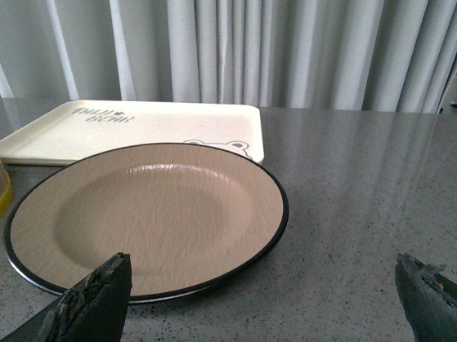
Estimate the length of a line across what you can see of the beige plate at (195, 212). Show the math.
Physical size ≈ 21.1 cm
Edges: (7, 246), (286, 200)
Apparent size = sqrt((286 - 7)^2 + (246 - 200)^2) = 283 px
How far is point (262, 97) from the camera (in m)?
0.703
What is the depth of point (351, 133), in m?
0.575
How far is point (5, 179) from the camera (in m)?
0.356
